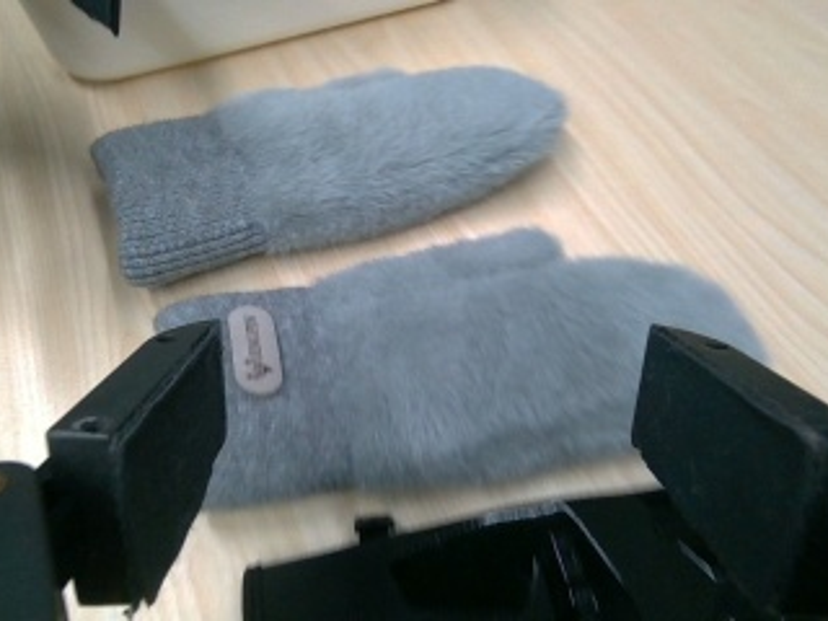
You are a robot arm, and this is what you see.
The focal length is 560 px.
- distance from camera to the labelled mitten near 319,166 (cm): 25.2
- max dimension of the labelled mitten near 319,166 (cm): 20.9
